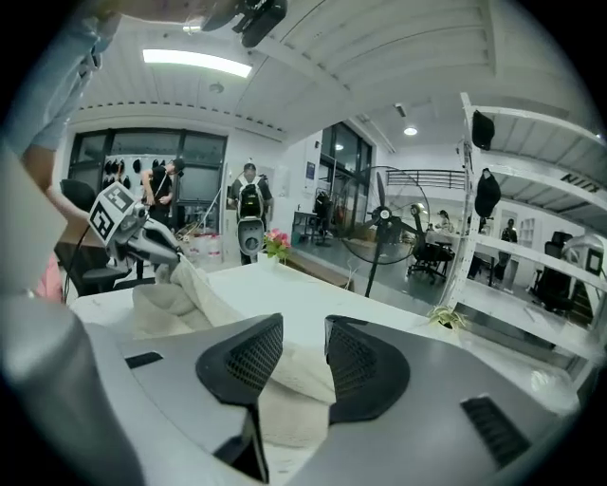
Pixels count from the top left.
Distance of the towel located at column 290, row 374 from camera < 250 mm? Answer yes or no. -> Yes.
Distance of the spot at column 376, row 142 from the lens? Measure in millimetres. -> Somewhere near 5136 mm.
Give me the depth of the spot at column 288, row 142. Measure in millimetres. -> The camera is 2878 mm from the spot at column 288, row 142.
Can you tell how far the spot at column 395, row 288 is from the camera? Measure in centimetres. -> 152.3 cm or so.
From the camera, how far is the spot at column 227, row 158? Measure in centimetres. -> I'd estimate 235.9 cm.
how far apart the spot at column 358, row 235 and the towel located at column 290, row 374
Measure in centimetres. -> They're about 112.2 cm apart.
